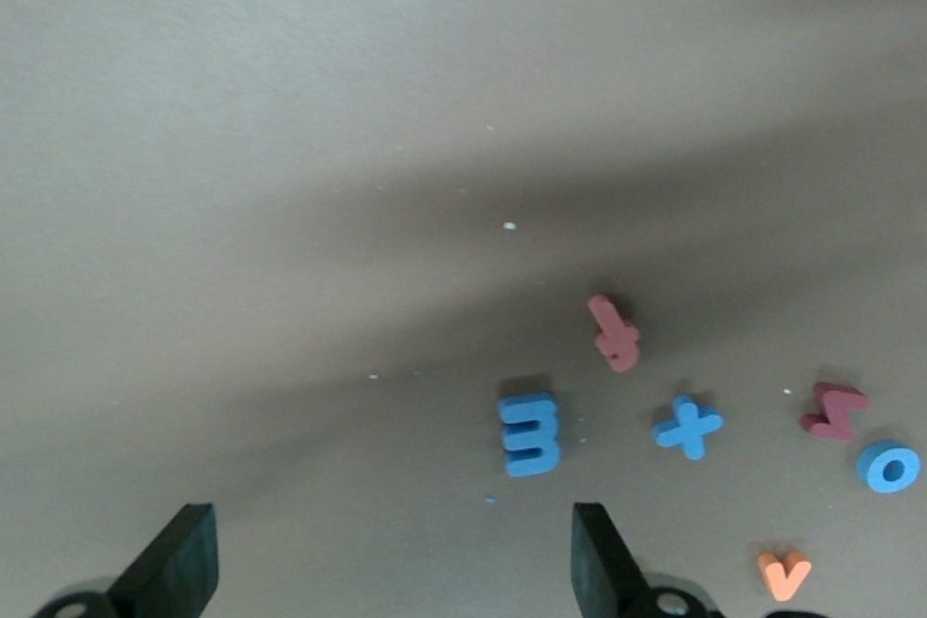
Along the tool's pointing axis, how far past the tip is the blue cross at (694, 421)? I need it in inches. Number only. 3.9
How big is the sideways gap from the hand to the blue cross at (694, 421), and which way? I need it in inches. right: 4.9
